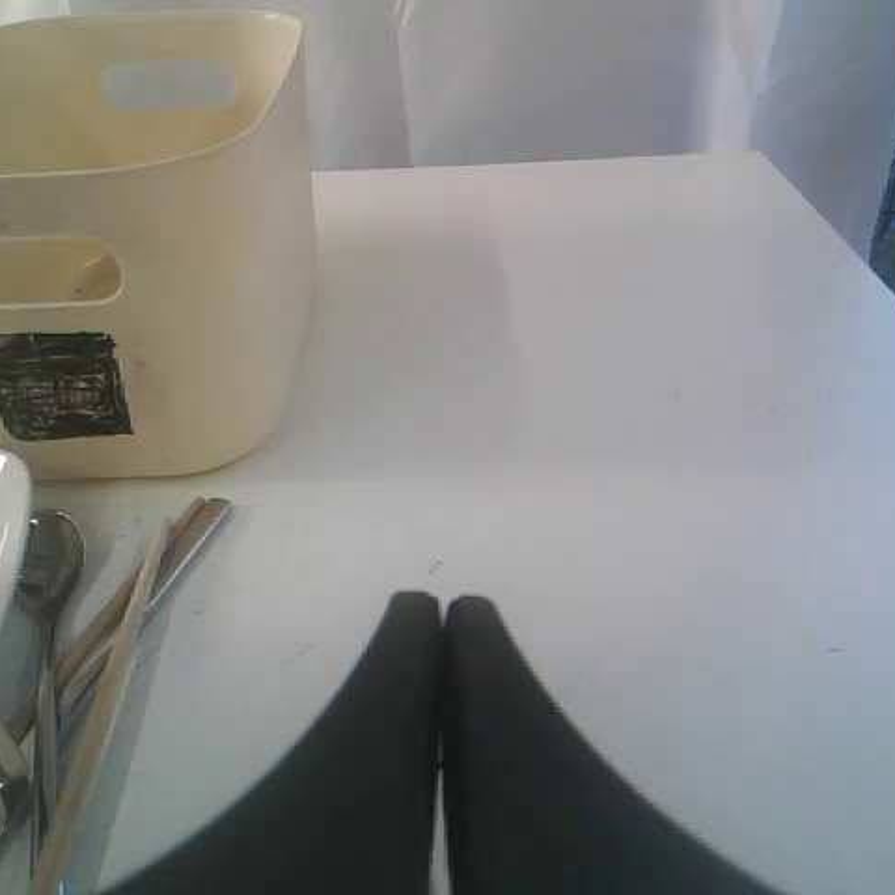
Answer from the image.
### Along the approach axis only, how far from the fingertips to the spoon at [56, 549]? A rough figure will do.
About 0.21 m

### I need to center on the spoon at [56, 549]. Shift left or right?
Left

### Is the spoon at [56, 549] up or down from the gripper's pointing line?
Down

